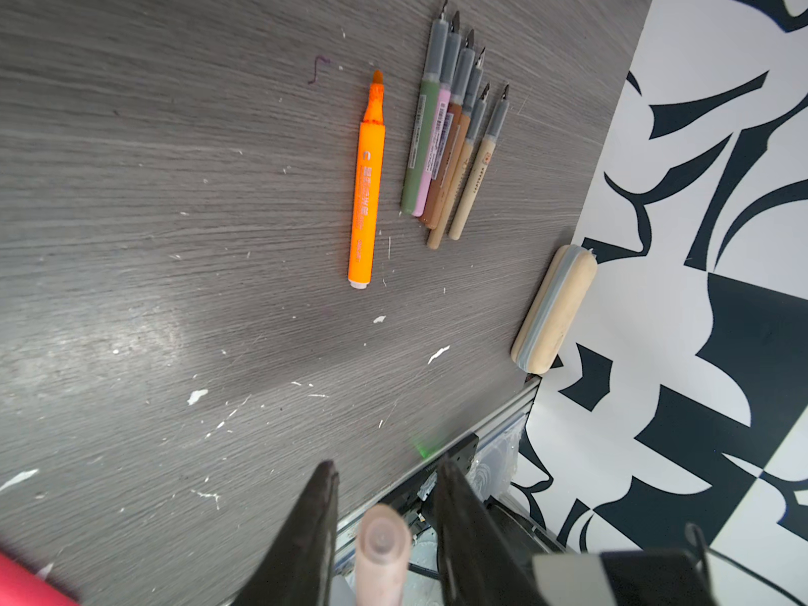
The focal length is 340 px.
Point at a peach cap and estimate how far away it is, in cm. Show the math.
Position in the image: (380, 541)
Edge pixels: (355, 554), (409, 558)
Apparent span = √((409 - 355)² + (558 - 554)²) = 54 px
True span ≈ 1.6 cm
Depth = focal length · true span / apparent span = 340 · 1.6 / 54 = 10.1 cm
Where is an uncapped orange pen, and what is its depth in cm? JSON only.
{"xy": [366, 183], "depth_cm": 20.7}
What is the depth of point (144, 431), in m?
0.18
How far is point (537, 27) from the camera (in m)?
0.28
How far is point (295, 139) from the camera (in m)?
0.18
